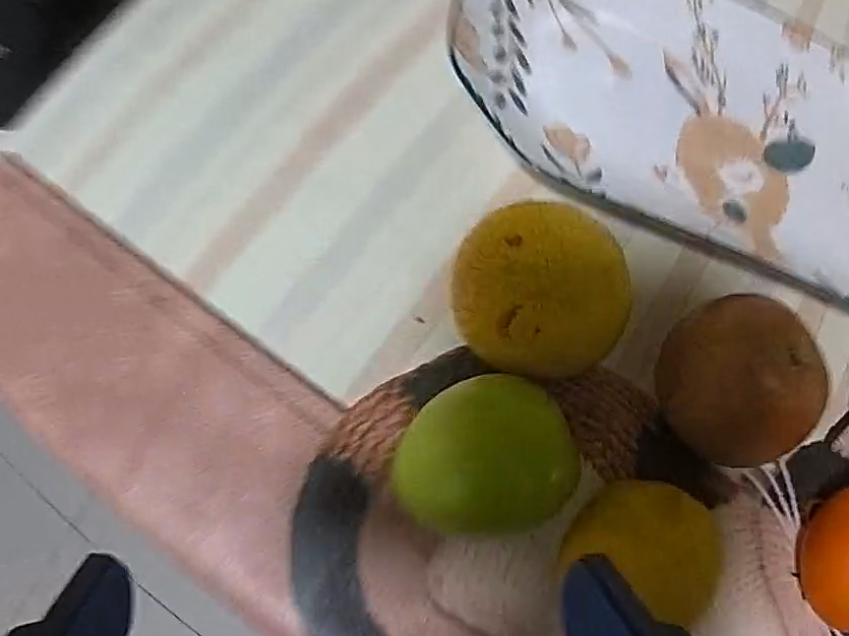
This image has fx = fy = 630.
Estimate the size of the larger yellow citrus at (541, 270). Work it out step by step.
Physical span ≈ 5.8 cm
Edge pixels: (541, 200), (541, 380)
Apparent span = 380 - 200 = 180 px
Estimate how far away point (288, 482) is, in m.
0.232
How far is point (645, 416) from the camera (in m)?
0.226
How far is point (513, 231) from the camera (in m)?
0.183
